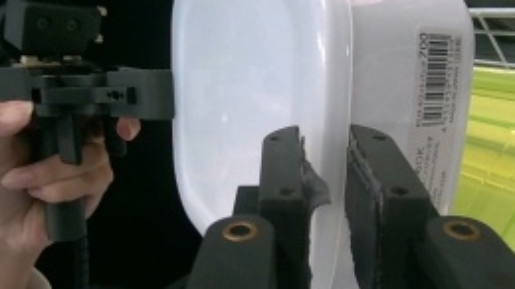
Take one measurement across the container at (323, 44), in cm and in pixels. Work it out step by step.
True span ≈ 13.4 cm
Edge pixels: (175, 120), (464, 120)
Span in pixels = 464 - 175 = 289 px
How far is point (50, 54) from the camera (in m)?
0.266
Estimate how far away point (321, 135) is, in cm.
11.1
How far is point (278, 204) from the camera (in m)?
0.073
